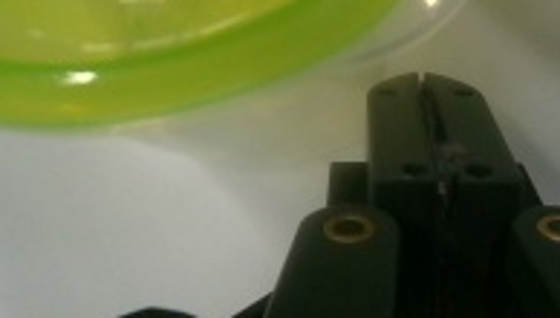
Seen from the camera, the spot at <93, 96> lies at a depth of 137 mm.
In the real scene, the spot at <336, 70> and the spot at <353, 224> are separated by 52 mm, point to point.
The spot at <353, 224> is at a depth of 76 mm.
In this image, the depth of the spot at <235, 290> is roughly 122 mm.
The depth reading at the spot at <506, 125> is 117 mm.
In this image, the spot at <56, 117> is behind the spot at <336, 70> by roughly 23 mm.
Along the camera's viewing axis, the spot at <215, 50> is 133 mm out.
